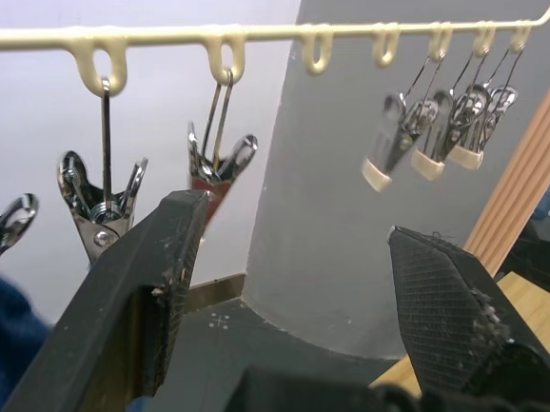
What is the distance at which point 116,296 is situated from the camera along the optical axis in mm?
61

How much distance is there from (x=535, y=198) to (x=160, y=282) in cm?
47.4

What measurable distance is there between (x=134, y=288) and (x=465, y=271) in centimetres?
6.3

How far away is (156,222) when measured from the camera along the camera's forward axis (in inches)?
3.07

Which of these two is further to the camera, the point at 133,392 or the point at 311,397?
the point at 133,392

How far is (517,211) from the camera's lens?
433 mm

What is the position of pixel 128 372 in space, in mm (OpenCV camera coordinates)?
(-25, 29, 65)

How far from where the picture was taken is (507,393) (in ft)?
0.20

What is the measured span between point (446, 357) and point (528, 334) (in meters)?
0.02

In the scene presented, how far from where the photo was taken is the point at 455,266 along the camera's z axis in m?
0.08

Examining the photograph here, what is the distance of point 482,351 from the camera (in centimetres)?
6.4

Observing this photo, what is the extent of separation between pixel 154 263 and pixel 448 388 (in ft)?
0.20

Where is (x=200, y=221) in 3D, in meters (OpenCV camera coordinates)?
(-0.017, 0.003, 0.086)

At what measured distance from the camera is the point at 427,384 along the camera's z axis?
3.05 inches

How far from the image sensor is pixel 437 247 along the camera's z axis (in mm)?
85

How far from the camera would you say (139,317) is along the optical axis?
6.4 cm

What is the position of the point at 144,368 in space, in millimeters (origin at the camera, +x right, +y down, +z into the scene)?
(-24, 30, 70)

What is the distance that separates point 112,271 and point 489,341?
0.217ft
